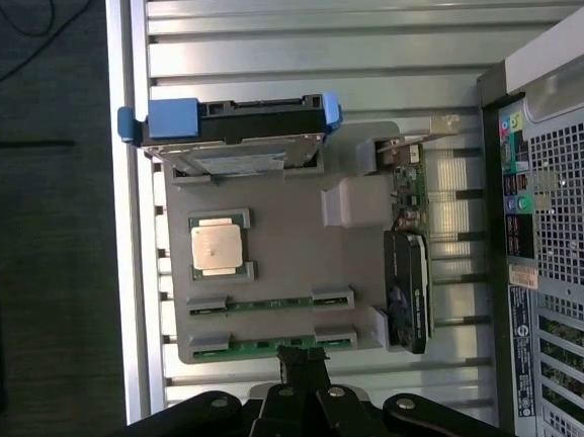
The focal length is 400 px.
the grey holder at (283, 240) distance from the square silver processor at (217, 245): 60 millimeters
pixel (198, 25) distance from pixel (440, 35): 229 millimeters
pixel (69, 432) distance from pixel (47, 154): 842 millimeters
pixel (85, 346) distance from pixel (80, 64): 857 millimeters
